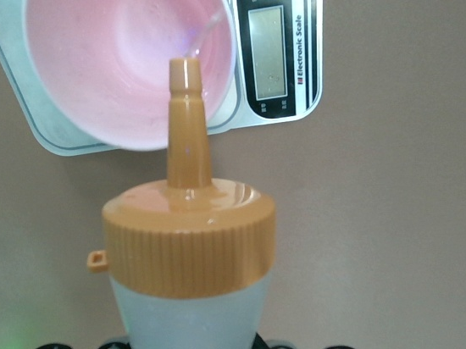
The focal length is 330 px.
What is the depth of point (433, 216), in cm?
29.8
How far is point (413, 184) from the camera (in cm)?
28.1
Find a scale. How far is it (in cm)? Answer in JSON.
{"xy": [276, 85], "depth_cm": 22.2}
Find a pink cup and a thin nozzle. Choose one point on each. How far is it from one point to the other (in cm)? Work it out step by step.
Pink cup: at (101, 52), depth ≈ 16.2 cm
Thin nozzle: at (190, 160), depth ≈ 12.8 cm
Offset across the image ≈ 7.6 cm
Depth offset = 16.2 - 12.8 = 3.4 cm
Total distance = sqrt(offset across the image^2 + depth offset^2) = sqrt(7.6^2 + 3.4^2) = 8.3 cm
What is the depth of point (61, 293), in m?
0.35
